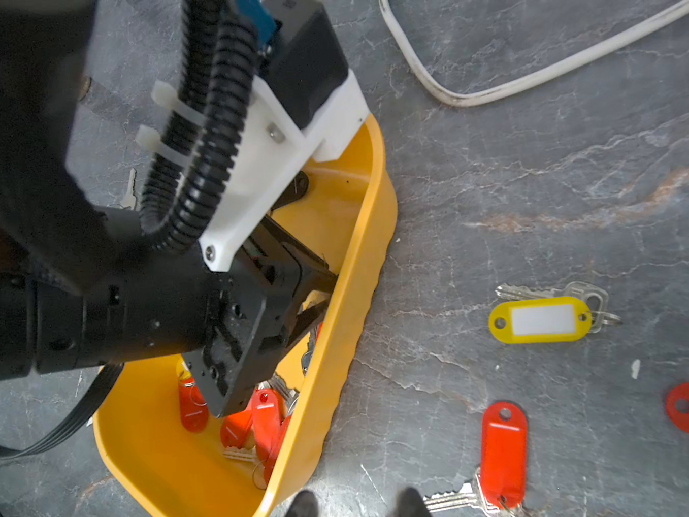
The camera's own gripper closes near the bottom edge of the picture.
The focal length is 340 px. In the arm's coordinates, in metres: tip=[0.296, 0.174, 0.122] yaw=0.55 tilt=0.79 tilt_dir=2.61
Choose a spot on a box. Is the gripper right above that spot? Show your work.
Box: pixel (206, 489)
Where the gripper would land: (443, 439)
Offset right in the picture: about -0.144 m
Offset up in the picture: about -0.035 m
Picture right, in the arm's axes = (cos(yaw), sin(yaw)) = (cos(0.55), sin(0.55)) = (0.853, 0.523)
Picture up, in the arm's axes = (-sin(yaw), cos(yaw)) = (-0.523, 0.853)
Move = offset right * picture right + offset up * picture up = -0.144 * (0.853, 0.523) + (-0.035) * (-0.523, 0.853) = (-0.105, -0.105) m
Goal = tip + move = (0.296, 0.174) + (-0.105, -0.105) = (0.191, 0.069) m
Length of the move = sqrt((-0.105)^2 + (-0.105)^2) = 0.148 m
Lined up (within 0.02 m)? 0.148 >= 0.02, so no
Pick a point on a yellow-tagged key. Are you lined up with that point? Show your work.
Yellow-tagged key: pixel (542, 319)
Where the gripper would land: (443, 439)
Offset right in the picture: about 0.055 m
Offset up in the picture: about 0.061 m
Picture right, in the arm's axes = (cos(yaw), sin(yaw)) = (cos(0.55), sin(0.55)) = (0.853, 0.523)
Picture up, in the arm's axes = (-sin(yaw), cos(yaw)) = (-0.523, 0.853)
Move = offset right * picture right + offset up * picture up = 0.055 * (0.853, 0.523) + 0.061 * (-0.523, 0.853) = (0.015, 0.081) m
Goal = tip + move = (0.296, 0.174) + (0.015, 0.081) = (0.311, 0.255) m
Length of the move = sqrt(0.015^2 + 0.081^2) = 0.082 m
Lined up (within 0.02 m)? 0.082 >= 0.02, so no
